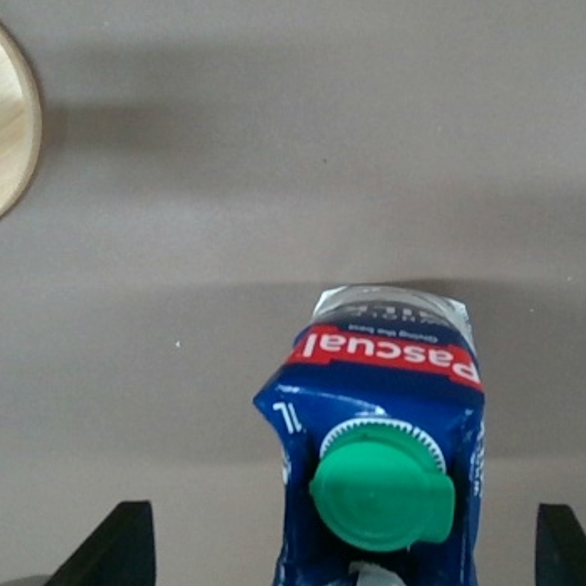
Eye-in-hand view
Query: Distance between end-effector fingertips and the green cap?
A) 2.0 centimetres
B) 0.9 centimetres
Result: A
